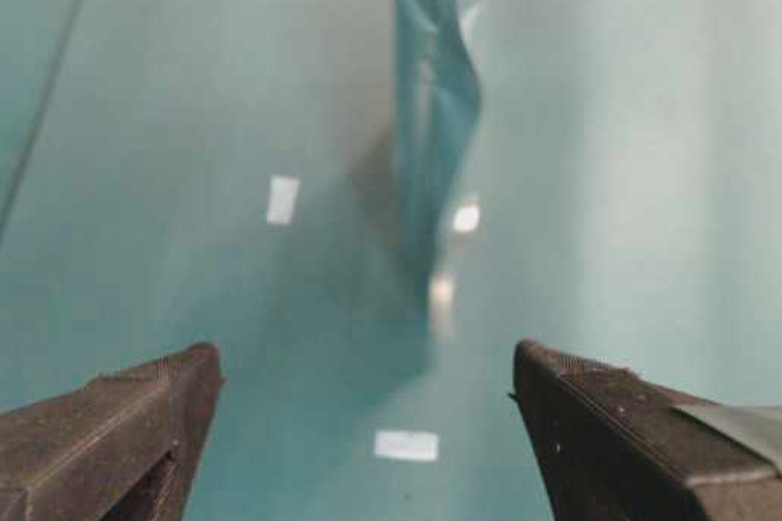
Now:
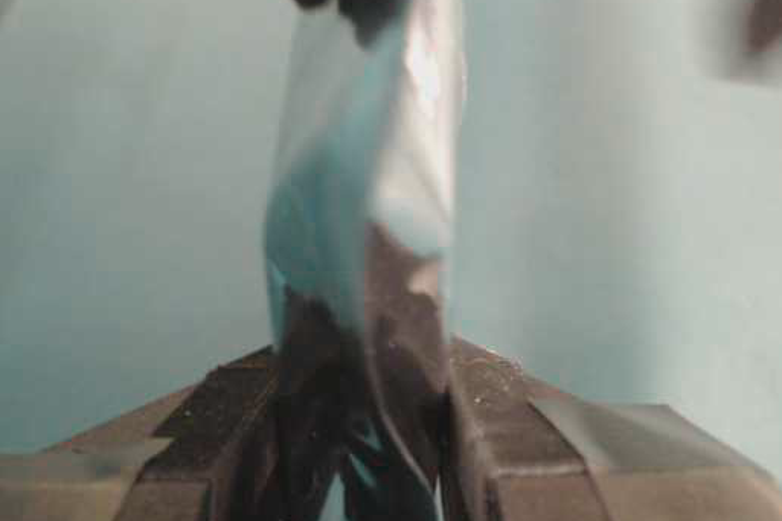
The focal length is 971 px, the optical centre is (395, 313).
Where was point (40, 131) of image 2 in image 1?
[210, 33]
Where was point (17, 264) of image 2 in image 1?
[209, 110]
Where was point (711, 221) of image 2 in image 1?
[622, 67]
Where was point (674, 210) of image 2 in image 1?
[599, 61]
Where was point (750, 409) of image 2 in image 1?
[638, 174]
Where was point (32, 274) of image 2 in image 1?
[219, 115]
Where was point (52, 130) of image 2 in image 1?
[217, 32]
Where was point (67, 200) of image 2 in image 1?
[232, 73]
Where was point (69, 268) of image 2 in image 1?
[238, 111]
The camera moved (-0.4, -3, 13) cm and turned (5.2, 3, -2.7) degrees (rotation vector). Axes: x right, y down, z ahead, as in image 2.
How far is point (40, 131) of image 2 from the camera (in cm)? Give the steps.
Same point in image 1: (210, 33)
Lens distortion: small
With the camera's turn undone = (210, 33) rotated by (-5.2, -3, 2.7) degrees = (173, 114)
Parallax in x = 173 - 40 = 133 px
Pixels from centre = 173 - 395 = -222 px
Depth = (focal length * move right - pixels from centre * move ahead) / parallax = (971 * (-0.4) - (-222) * 13) / 133 = (-388.4 - (-2886)) / 133 = 2497.6 / 133 = 18.8 cm
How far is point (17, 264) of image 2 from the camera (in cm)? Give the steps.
Same point in image 1: (209, 110)
Lens distortion: small
With the camera's turn undone = (209, 110) rotated by (-5.2, -3, 2.7) degrees = (167, 189)
Parallax in x = 167 - 17 = 150 px
Pixels from centre = 167 - 395 = -228 px
Depth = (focal length * move right - pixels from centre * move ahead) / parallax = (971 * (-0.4) - (-228) * 13) / 150 = (-388.4 - (-2964)) / 150 = 2575.6 / 150 = 17.2 cm
